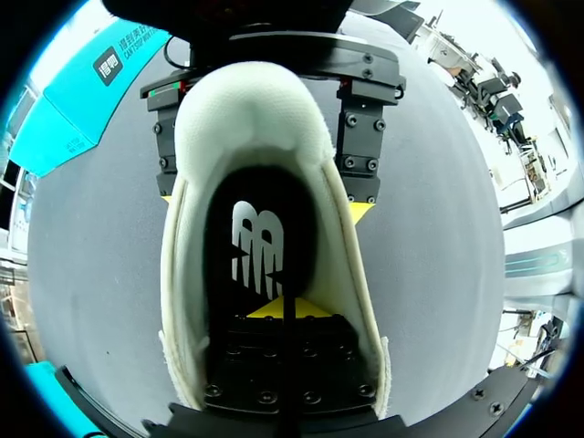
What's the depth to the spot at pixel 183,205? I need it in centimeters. 6.5 centimeters
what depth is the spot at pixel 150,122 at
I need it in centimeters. 15.7 centimeters
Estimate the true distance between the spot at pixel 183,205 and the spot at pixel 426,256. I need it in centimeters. 20.2 centimeters
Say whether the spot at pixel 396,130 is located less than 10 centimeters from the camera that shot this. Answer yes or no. No
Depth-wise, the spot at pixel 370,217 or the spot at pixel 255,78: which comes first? The spot at pixel 255,78
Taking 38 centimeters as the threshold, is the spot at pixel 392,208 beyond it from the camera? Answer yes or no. No
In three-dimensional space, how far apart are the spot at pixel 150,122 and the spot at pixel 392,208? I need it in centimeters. 27.9 centimeters
